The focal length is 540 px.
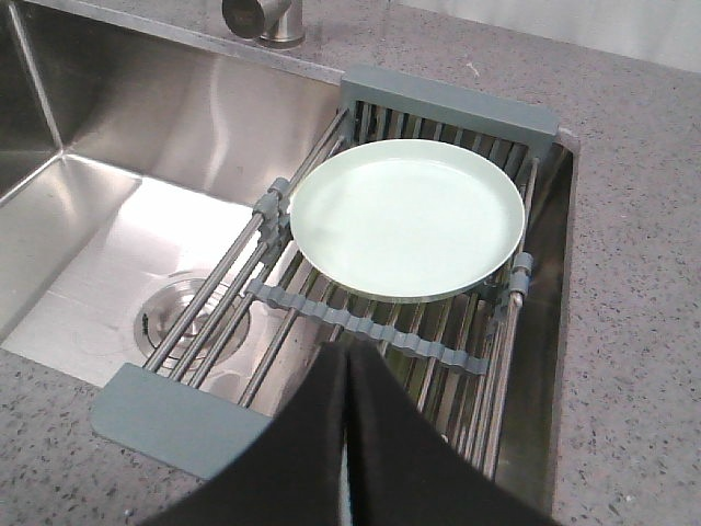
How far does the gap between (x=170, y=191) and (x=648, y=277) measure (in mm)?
490

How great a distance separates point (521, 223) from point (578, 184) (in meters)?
0.051

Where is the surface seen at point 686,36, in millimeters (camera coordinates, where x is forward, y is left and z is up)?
(532, -328, 203)

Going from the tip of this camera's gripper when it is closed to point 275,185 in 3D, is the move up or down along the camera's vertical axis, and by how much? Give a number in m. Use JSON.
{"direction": "up", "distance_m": 0.073}

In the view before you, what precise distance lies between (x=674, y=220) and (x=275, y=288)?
0.273 metres

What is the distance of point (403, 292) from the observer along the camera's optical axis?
0.363m

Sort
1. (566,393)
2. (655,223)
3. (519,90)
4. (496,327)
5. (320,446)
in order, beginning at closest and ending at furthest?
(320,446) → (566,393) → (496,327) → (655,223) → (519,90)

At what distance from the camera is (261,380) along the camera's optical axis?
342 millimetres

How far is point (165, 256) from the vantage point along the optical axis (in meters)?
0.558

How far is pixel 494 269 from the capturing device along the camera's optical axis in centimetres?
35.7

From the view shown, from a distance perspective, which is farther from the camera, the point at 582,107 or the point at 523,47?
the point at 523,47

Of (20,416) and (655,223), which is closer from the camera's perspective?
(20,416)

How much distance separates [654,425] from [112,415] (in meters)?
0.250

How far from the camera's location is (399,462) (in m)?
0.072

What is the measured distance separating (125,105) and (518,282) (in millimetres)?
456

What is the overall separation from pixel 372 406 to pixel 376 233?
0.333 m

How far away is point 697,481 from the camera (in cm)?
24.5

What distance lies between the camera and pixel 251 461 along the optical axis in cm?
7.2

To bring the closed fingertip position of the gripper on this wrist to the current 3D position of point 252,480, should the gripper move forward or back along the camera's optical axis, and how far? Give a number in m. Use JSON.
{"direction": "back", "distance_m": 0.053}

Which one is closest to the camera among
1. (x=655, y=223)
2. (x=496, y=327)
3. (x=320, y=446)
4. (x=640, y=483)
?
(x=320, y=446)

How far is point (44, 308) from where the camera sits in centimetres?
50.4

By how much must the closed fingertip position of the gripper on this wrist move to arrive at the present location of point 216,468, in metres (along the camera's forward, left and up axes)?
(0.103, 0.054, -0.061)

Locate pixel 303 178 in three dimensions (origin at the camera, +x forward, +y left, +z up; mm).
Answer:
(430, 36, 53)

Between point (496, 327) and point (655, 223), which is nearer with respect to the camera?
point (496, 327)

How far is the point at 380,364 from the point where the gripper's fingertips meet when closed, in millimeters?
19

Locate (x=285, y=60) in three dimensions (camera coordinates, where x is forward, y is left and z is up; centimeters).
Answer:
(49.7, 5.8, 16.8)

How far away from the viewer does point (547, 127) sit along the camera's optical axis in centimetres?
44.5
